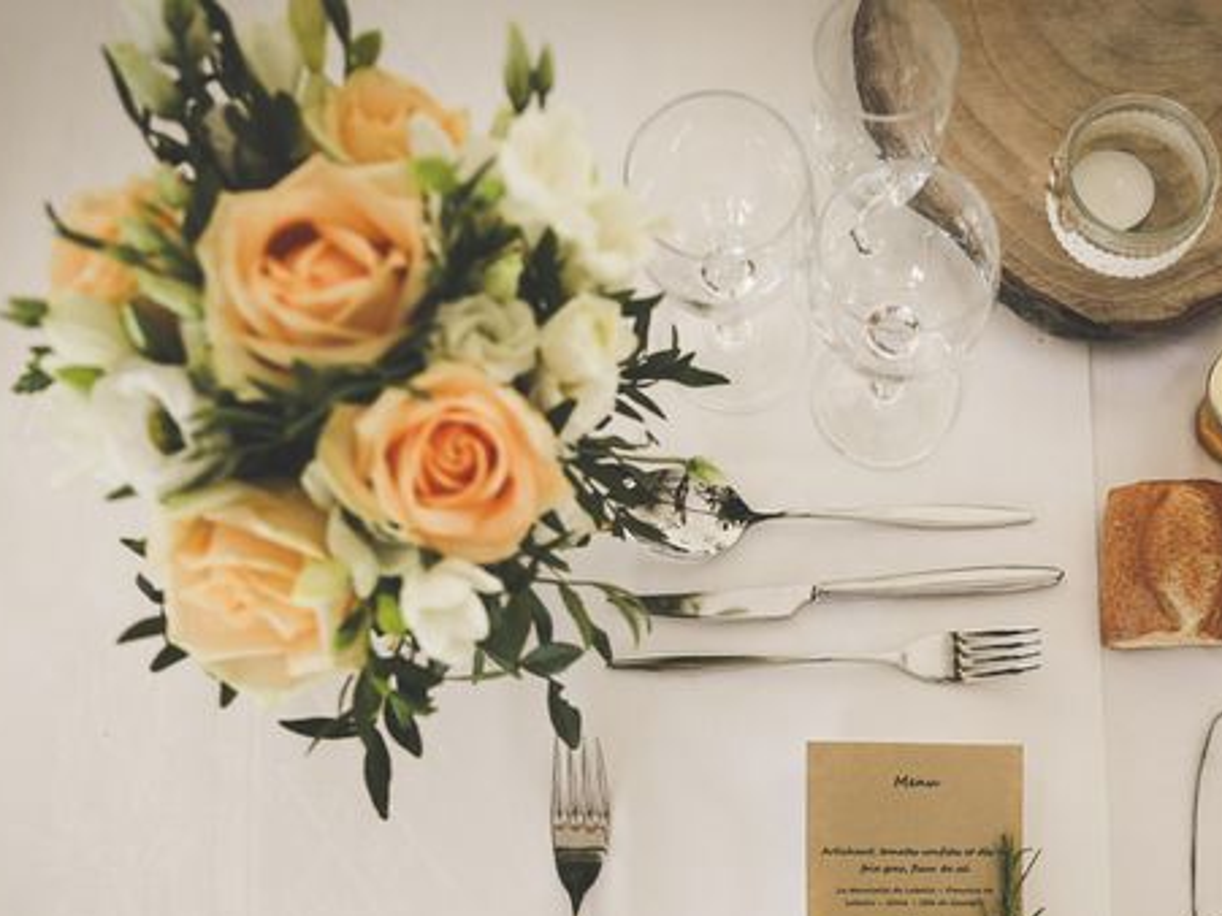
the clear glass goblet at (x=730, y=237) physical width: 6.5 centimeters
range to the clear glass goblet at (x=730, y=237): 57.8 centimeters
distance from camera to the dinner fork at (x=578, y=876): 60.1 centimeters
